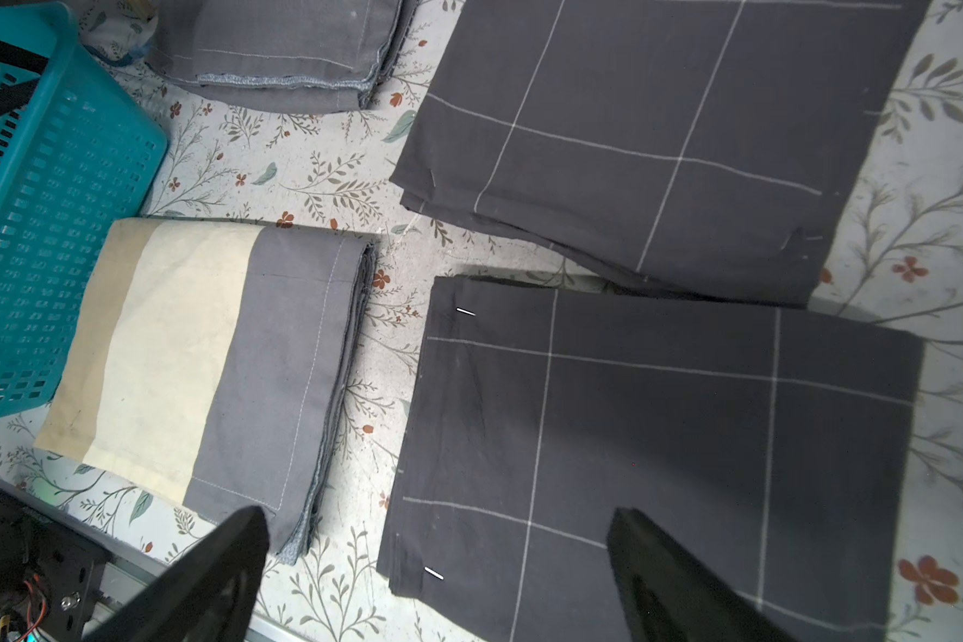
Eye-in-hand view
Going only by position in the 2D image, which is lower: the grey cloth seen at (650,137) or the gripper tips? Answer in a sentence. The gripper tips are lower in the 2D image.
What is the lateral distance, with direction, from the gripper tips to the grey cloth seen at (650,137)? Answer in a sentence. To be in line with the grey cloth seen at (650,137), the fingertips should slide 11.6 centimetres to the right.
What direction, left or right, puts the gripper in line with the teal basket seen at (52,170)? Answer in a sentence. To reach the teal basket, the hand has to go left.
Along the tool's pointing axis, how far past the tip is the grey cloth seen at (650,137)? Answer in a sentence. Measured along the approach axis, the fingertips are short of the grey cloth seen at (650,137) by 16.5 centimetres.
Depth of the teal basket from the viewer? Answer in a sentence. In this image, the depth of the teal basket is roughly 28.3 centimetres.
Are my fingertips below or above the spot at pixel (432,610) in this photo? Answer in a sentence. The fingertips appear above the spot at pixel (432,610) in the photo.
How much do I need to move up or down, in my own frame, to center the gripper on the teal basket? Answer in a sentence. In gripper coordinates, the vertical delta from the gripper's pointing axis to the teal basket is 5.8 centimetres up.
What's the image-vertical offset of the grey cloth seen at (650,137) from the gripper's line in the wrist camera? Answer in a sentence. Seen from the wrist camera, the grey cloth seen at (650,137) sits off the gripper axis vertically, at 8.2 centimetres up.
